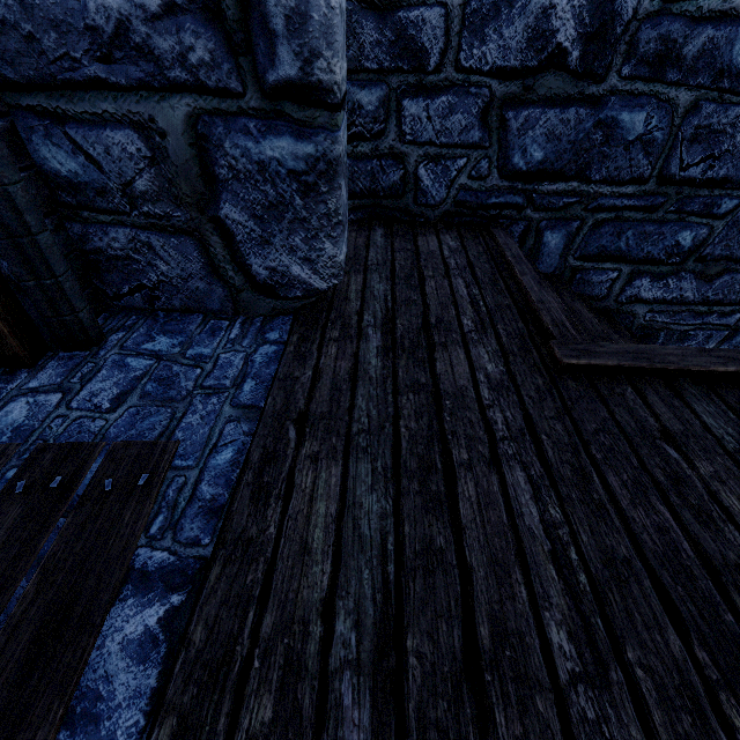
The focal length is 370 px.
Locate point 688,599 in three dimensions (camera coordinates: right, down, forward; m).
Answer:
(0.91, 0.66, 1.06)

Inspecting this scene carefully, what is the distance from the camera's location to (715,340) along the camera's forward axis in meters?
4.00

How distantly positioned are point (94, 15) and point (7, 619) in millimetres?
1936

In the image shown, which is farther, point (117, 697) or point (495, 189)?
point (495, 189)

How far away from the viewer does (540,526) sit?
1209mm

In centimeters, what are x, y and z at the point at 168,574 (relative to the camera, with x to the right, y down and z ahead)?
(-59, 59, 108)

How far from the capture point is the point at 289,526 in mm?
1181

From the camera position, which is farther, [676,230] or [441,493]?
[676,230]

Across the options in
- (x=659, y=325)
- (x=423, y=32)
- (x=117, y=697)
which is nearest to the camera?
(x=117, y=697)

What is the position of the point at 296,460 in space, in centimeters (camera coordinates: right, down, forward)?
(-27, 34, 138)

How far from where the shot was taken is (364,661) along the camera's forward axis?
93 cm

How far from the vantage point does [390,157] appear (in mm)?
2986

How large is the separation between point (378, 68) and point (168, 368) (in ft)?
8.24

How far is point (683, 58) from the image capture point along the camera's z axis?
2.53m

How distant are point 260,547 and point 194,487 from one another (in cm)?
35

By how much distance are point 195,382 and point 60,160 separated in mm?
1118

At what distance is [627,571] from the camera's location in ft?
3.64

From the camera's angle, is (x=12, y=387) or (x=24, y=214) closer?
(x=24, y=214)

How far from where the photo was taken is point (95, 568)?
107 cm

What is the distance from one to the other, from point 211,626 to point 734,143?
14.5 ft

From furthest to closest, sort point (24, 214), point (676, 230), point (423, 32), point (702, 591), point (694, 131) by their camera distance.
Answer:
point (676, 230)
point (694, 131)
point (423, 32)
point (24, 214)
point (702, 591)

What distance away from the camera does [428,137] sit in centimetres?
288

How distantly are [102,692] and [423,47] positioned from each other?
11.7ft
